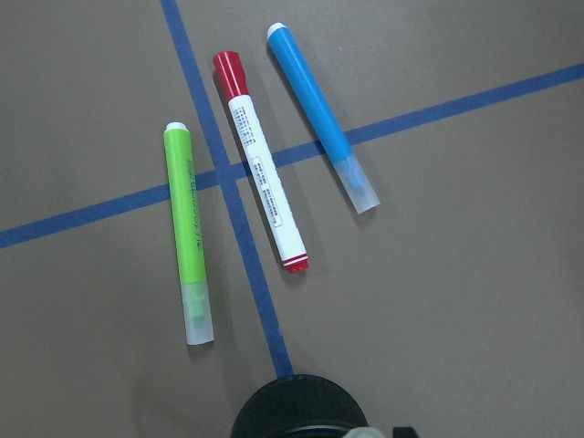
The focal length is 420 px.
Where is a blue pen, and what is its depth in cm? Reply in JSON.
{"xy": [280, 40], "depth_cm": 26.8}
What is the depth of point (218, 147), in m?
0.27
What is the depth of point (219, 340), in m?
0.25
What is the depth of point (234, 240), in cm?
26.2
